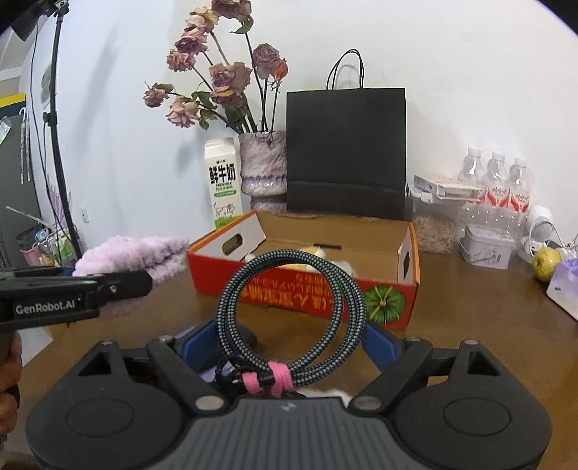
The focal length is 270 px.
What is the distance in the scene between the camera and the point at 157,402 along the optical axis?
5.1 cm

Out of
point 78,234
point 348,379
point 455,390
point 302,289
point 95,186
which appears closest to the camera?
point 455,390

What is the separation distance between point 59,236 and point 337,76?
5.405 feet

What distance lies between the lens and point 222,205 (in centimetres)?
60.3

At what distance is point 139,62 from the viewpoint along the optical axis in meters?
0.68

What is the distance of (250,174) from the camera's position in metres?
0.58

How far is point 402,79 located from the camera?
18.22 inches

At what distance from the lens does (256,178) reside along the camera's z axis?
57.8cm

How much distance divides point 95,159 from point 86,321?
1069mm

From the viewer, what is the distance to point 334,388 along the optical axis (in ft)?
0.81

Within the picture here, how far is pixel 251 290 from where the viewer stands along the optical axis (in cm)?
36.9

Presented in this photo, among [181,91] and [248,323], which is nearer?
[248,323]

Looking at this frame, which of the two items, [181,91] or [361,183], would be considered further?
[181,91]

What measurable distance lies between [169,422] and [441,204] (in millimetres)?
544

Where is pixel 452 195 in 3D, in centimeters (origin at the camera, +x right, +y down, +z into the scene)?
(29.3, -11.7, 41.1)

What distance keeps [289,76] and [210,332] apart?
658 mm

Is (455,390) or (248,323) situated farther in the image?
(248,323)

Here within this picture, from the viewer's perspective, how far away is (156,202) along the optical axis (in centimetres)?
93.0

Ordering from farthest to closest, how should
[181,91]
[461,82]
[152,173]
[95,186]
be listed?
[95,186]
[152,173]
[181,91]
[461,82]

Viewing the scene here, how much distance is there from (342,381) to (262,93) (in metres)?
0.53

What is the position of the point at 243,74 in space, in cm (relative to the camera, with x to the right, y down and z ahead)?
(-8.9, -35.8, 42.0)

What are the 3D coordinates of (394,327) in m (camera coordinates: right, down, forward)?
(0.131, 0.083, 0.313)

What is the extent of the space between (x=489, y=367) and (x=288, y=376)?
0.09 m
